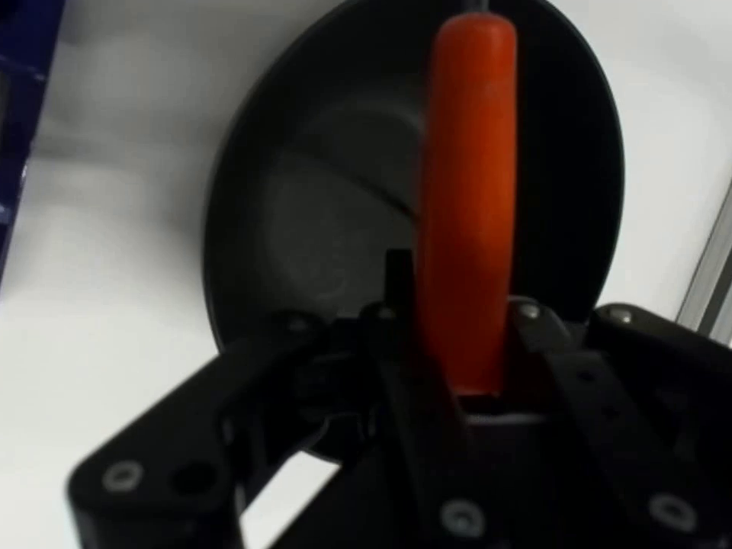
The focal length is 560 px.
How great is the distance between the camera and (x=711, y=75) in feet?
1.111

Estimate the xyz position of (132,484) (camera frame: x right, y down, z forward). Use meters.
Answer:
(-0.033, 0.029, 0.076)

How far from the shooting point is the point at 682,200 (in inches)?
13.92

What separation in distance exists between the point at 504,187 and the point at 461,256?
1.8 centimetres

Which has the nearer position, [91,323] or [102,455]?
[102,455]

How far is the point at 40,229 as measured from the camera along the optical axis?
0.698 feet

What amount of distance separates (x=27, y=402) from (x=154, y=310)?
63 millimetres

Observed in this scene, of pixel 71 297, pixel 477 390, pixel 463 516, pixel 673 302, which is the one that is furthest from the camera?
pixel 673 302

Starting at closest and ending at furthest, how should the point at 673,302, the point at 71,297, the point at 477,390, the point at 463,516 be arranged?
1. the point at 463,516
2. the point at 477,390
3. the point at 71,297
4. the point at 673,302

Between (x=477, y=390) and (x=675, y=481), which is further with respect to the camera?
(x=477, y=390)

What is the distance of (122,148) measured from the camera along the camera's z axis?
0.219 metres

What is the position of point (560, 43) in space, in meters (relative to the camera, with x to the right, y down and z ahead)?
(0.079, -0.094, 0.233)

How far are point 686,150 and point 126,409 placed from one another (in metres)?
0.343

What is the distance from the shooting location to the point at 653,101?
1.069 ft

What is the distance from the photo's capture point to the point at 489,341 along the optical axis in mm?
125

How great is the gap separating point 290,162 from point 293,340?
0.152m

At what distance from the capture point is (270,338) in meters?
0.115

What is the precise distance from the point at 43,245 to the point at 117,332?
0.153ft

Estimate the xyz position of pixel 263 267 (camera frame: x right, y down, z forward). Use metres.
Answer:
(-0.047, -0.003, 0.254)

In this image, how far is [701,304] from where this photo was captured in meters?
0.354

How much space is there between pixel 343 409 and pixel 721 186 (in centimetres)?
33.7

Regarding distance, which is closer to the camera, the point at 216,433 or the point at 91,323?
the point at 216,433

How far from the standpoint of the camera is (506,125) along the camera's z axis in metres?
0.127
